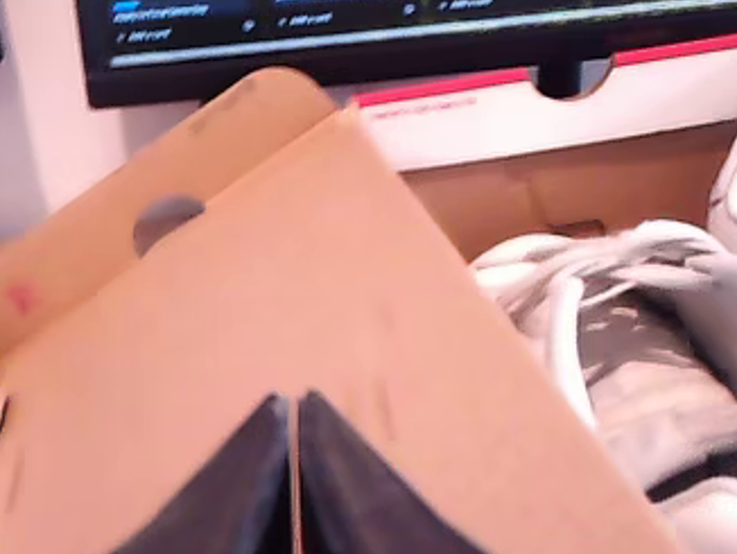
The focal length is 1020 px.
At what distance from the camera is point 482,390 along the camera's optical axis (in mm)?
248

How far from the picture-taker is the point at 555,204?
0.506 metres

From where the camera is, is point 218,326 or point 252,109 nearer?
point 218,326

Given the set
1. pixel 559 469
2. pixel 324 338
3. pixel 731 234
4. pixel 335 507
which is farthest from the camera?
pixel 731 234

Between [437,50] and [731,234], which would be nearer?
[731,234]

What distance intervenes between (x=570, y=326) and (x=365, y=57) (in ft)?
0.806

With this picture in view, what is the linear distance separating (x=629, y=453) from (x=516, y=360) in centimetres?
8.6

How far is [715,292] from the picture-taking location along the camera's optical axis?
0.326m

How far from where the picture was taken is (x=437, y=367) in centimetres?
26.6

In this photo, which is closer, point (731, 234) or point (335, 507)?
point (335, 507)

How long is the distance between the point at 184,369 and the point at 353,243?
7.3cm

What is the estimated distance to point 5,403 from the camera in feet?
1.346

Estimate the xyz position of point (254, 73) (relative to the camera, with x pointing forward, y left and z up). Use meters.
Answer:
(0.495, 0.056, 0.100)

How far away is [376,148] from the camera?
402 millimetres

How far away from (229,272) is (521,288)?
0.370 feet

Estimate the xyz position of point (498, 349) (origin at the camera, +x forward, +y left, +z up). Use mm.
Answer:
(257, -32, -18)

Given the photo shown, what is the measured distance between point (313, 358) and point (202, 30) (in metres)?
0.237

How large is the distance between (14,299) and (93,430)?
0.463ft

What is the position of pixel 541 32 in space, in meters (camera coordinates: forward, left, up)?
(0.512, -0.085, 0.122)

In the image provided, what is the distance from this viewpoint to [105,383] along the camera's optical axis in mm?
381

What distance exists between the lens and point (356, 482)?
0.347 ft

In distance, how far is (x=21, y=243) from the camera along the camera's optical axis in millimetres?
471

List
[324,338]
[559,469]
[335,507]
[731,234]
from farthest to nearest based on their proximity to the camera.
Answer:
[731,234] → [324,338] → [559,469] → [335,507]
